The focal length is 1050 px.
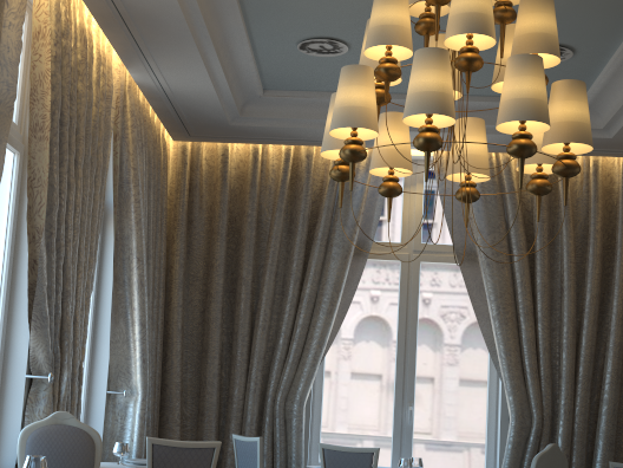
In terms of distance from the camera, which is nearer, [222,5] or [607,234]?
[222,5]

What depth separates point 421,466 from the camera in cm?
965

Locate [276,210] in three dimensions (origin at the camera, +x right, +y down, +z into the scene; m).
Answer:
(-0.36, -0.23, 10.73)

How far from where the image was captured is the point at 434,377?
17.2 meters

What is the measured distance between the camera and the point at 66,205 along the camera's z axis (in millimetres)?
7207

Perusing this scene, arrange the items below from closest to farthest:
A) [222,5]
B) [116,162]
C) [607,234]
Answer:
[222,5] < [116,162] < [607,234]

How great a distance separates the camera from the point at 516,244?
1056 centimetres

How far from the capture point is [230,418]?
10324 millimetres

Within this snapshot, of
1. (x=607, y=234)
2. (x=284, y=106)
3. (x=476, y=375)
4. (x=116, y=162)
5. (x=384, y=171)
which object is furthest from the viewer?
(x=476, y=375)

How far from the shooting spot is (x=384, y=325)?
1738cm

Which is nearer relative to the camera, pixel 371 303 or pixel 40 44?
pixel 40 44

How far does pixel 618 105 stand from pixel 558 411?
2.95 metres

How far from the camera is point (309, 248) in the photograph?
10858mm

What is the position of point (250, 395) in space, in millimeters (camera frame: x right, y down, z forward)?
(-603, 1595, 10313)

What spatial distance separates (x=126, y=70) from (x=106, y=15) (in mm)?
1589

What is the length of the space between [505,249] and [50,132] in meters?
5.21

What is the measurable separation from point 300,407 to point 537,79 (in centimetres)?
570

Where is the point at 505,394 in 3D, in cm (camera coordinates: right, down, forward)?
(192, 159, 1056)

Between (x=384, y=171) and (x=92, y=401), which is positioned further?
(x=92, y=401)

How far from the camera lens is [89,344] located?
30.6 ft

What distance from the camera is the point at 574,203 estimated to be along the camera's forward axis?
10845 mm

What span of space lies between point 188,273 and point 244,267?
0.67m

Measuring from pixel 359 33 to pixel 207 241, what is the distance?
3370 mm
